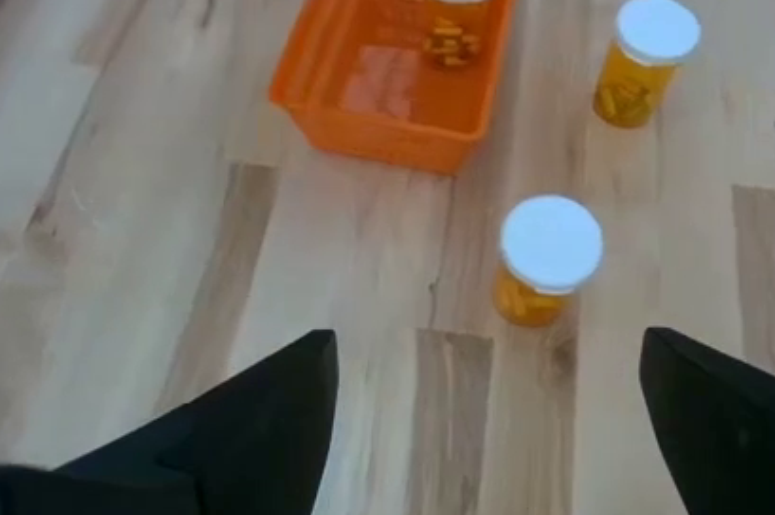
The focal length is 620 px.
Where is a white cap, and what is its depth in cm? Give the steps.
Pixel: (552, 241)
Edges: (515, 207), (586, 278)
Span in the image = sqrt((586 - 515)^2 + (278 - 207)^2) = 100 px
True span: about 4.4 cm
Depth = focal length * true span / span in the image = 620 * 4.4 / 100 = 27.3 cm
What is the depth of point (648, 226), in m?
0.351
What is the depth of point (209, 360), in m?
0.308
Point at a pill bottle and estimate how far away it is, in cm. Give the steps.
Pixel: (656, 38)
Edges: (600, 117), (674, 3)
Span in the image = sqrt((674 - 600)^2 + (117 - 3)^2) = 136 px
True span: about 7.5 cm
Depth = focal length * true span / span in the image = 620 * 7.5 / 136 = 34.2 cm
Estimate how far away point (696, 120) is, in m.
0.385
